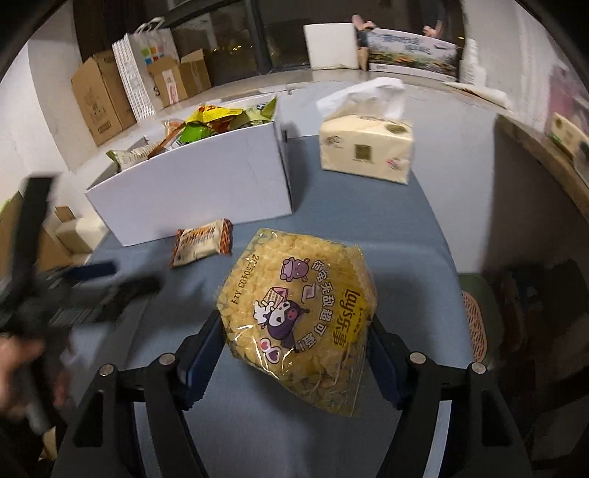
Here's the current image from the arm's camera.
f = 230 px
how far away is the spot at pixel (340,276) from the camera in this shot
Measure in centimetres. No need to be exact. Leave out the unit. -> 11
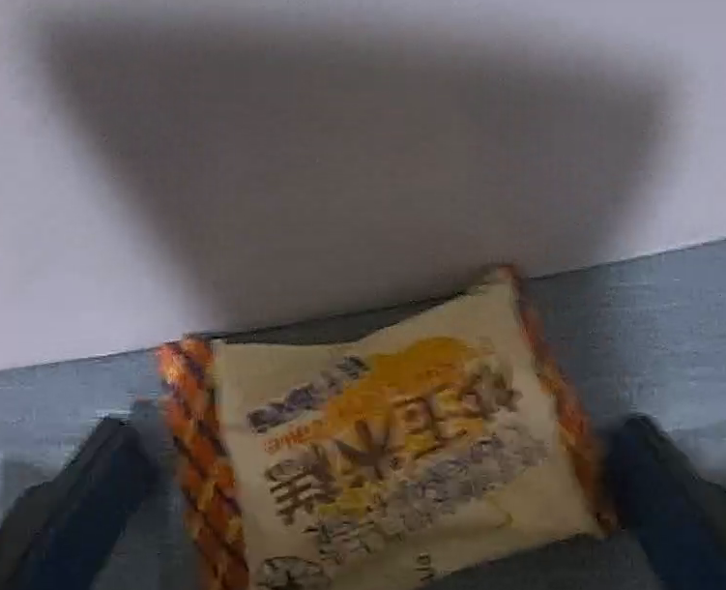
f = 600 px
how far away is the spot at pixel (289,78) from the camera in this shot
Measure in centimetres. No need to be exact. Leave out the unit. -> 6
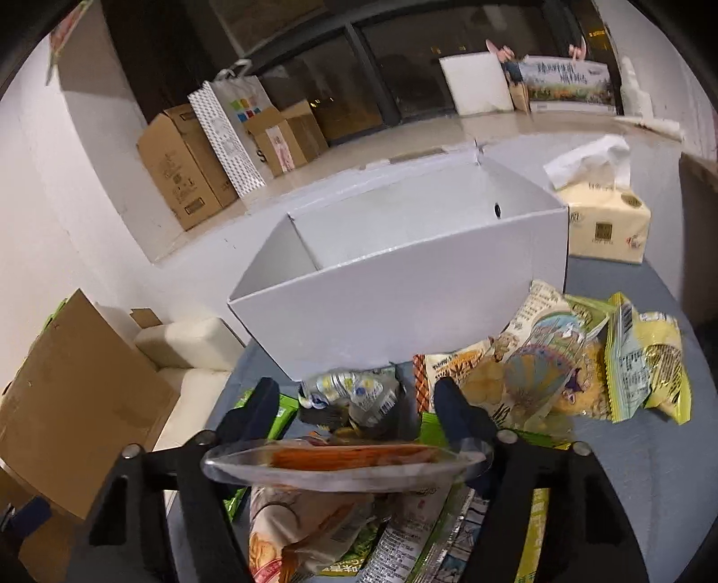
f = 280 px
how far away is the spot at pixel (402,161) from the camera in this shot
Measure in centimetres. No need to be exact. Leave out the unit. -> 37
